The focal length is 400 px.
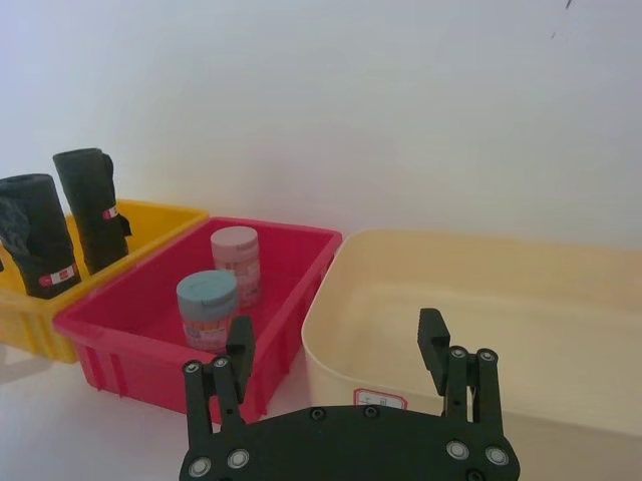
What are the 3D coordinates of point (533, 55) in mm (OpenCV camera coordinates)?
(202, -178, 375)

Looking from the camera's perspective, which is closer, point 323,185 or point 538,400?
point 538,400

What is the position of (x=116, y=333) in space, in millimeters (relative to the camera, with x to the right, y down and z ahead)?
(-152, 68, 289)

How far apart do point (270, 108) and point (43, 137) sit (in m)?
0.41

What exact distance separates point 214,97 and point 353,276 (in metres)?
0.29

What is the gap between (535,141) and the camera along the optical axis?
0.41m

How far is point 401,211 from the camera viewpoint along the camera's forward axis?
0.48 meters

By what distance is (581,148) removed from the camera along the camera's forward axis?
0.40 m

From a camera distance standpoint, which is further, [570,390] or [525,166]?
[525,166]

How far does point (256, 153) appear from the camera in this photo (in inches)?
20.18

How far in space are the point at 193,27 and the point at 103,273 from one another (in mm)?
312

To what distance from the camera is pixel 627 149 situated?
1.258 ft

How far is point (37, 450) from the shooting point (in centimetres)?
28.2

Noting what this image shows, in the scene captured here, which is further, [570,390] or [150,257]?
[150,257]

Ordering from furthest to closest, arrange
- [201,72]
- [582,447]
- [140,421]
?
[201,72]
[140,421]
[582,447]

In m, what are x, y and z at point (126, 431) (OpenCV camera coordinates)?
(-0.148, 0.144, 0.295)

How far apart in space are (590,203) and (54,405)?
0.54m

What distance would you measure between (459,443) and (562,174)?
1.296 feet

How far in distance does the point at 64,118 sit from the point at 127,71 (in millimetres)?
153

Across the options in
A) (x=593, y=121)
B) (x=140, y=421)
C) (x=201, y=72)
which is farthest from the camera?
(x=201, y=72)

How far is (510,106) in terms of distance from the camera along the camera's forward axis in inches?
15.71

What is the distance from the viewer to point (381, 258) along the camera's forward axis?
45.7 cm

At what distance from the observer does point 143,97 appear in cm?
53.2
